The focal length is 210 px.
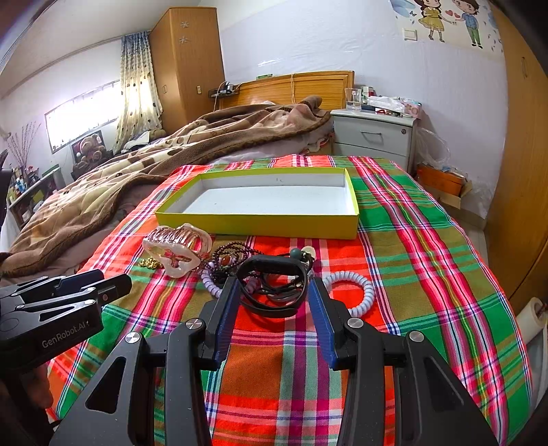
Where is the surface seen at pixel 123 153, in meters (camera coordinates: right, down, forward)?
(-1.605, -0.830, 1.750)

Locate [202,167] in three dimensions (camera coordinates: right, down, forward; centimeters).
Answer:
(-18.2, -16.3, 51.0)

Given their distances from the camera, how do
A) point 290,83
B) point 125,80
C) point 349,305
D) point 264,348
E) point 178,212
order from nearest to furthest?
1. point 264,348
2. point 349,305
3. point 178,212
4. point 290,83
5. point 125,80

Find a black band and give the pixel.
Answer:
[274, 288]

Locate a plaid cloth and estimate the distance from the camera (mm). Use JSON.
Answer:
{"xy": [428, 261], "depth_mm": 189}

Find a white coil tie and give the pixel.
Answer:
(360, 292)

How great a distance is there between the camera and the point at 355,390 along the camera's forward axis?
0.045 m

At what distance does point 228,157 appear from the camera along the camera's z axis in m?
0.673

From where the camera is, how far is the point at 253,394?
0.369ft

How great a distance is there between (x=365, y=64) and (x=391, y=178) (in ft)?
3.976

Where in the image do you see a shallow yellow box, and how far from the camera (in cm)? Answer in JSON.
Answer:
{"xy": [260, 225], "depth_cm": 24.9}

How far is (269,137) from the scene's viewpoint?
73.7 centimetres

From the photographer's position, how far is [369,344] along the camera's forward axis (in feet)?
0.206

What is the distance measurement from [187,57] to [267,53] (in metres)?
0.819

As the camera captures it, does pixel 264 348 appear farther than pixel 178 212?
No

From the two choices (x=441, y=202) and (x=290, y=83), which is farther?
(x=290, y=83)

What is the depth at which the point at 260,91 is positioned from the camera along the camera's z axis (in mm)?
1533

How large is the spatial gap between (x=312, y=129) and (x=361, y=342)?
90.2 centimetres

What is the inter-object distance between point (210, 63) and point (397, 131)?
78.75 inches

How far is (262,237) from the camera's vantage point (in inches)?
10.03

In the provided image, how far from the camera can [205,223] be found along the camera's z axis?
10.42 inches
